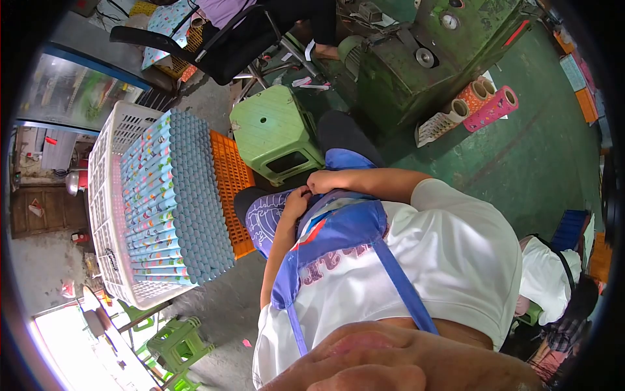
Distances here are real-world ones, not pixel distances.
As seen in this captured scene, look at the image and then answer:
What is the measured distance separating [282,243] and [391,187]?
313 mm

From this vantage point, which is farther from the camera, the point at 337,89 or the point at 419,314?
the point at 337,89

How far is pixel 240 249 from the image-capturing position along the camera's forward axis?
0.883 m

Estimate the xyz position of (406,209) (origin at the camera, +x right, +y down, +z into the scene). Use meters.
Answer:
(0.127, 0.015, 0.251)

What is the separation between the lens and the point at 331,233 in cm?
28.4

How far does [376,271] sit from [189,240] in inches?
22.36

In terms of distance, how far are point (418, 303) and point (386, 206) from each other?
15.3 cm

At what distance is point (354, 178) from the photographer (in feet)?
1.645

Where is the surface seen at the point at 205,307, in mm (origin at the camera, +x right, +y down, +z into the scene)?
(-928, 947, 1365)

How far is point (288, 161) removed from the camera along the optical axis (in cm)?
123.7

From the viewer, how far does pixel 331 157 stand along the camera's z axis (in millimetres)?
620

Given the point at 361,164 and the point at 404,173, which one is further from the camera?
the point at 361,164

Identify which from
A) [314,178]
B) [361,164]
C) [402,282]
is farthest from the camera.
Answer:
[314,178]

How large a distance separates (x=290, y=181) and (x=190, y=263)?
0.789m

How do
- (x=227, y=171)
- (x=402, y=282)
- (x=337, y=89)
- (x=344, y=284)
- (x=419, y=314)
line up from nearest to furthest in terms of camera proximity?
1. (x=419, y=314)
2. (x=402, y=282)
3. (x=344, y=284)
4. (x=227, y=171)
5. (x=337, y=89)

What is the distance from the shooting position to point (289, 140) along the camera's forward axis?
0.715 meters

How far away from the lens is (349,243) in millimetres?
249

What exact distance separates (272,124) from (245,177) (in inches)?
20.54

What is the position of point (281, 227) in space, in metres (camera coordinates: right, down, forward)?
(-0.088, 0.082, 0.554)

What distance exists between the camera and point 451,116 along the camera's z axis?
684 millimetres

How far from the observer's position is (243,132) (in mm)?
742

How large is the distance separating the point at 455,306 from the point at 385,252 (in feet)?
0.346
